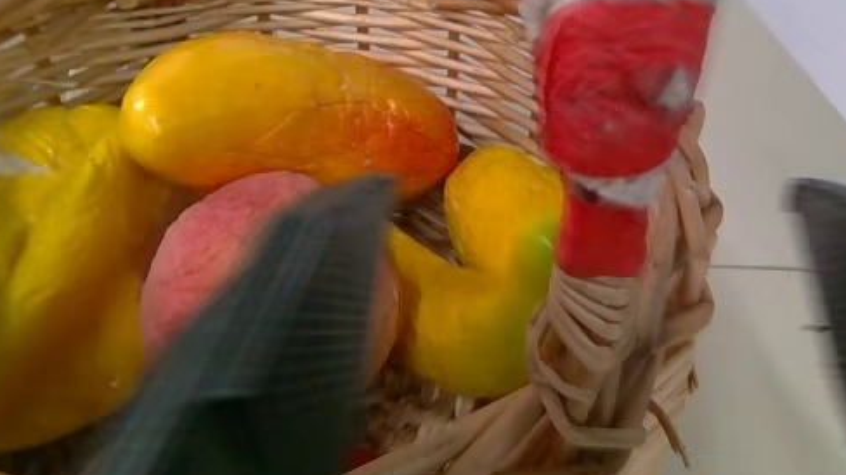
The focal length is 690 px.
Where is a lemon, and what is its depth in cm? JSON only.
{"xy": [47, 273], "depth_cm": 16.1}
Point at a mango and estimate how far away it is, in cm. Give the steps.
Pixel: (286, 110)
Endpoints: (120, 109), (453, 118)
Size in the image = √((453 − 120)² + (118 − 109)²) = 333 px
True size ≈ 9.7 cm
Distance from the camera = focal length × true size / size in the image = 690 × 9.7 / 333 = 20.1 cm
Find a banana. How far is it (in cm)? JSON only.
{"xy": [482, 273], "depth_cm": 19.0}
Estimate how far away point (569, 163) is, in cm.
7.5
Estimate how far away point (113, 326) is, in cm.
17.3
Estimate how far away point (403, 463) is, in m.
0.086
